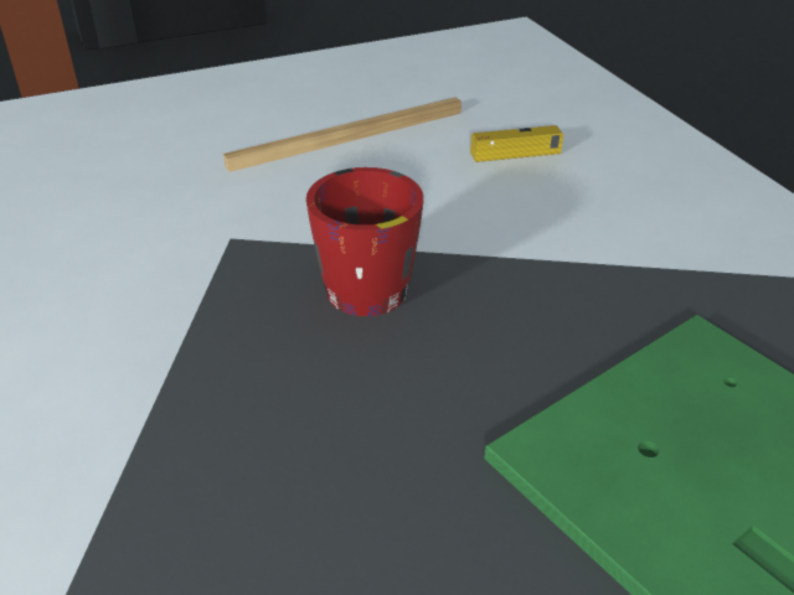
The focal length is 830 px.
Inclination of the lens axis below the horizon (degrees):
39 deg
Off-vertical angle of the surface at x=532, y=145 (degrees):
0 deg
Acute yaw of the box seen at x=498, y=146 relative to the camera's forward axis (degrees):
78 deg
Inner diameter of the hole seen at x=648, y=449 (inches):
0.4 inches
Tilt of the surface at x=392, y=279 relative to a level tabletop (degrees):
82 deg
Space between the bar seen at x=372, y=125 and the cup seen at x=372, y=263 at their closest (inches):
5.8 inches
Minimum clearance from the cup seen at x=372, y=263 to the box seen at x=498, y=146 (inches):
5.7 inches
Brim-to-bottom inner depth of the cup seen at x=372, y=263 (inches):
2.6 inches
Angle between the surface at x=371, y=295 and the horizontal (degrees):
81 deg
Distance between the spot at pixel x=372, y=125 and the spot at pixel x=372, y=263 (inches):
9.1 inches
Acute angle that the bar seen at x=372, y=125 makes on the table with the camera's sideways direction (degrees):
29 deg
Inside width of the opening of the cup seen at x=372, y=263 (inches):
2.2 inches
